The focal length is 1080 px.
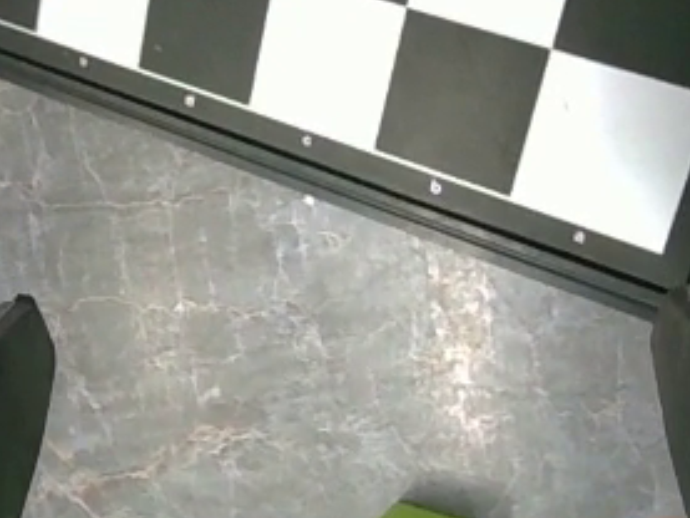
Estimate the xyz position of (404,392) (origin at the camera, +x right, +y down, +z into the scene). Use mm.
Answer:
(16, 36, 293)

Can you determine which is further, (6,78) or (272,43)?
(6,78)

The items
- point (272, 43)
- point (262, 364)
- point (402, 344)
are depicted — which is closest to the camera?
point (272, 43)

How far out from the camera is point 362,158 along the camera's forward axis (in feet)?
0.85

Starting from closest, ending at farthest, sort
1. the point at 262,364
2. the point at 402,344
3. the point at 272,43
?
the point at 272,43 → the point at 402,344 → the point at 262,364

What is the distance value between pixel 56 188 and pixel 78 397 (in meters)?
0.07

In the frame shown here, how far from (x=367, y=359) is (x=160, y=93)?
9.1cm

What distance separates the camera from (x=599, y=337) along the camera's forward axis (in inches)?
10.42

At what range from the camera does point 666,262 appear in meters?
0.23

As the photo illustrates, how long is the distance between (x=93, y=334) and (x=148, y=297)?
0.03 meters

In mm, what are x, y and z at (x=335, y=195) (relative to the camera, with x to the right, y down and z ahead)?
(-2, -16, 264)

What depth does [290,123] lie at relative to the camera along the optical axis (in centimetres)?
26.7

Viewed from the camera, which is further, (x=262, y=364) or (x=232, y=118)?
(x=262, y=364)

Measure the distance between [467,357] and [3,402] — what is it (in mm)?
168

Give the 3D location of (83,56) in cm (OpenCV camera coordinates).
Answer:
(-7.1, -5.5, 29.1)

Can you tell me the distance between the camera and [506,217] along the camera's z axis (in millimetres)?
247

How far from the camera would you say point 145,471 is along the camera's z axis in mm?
341

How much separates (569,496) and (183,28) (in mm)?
155

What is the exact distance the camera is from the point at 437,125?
0.818ft

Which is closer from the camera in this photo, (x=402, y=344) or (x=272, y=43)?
(x=272, y=43)

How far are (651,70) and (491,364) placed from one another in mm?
90

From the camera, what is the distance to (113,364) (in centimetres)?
33.7

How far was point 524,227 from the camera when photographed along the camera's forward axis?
0.807 ft
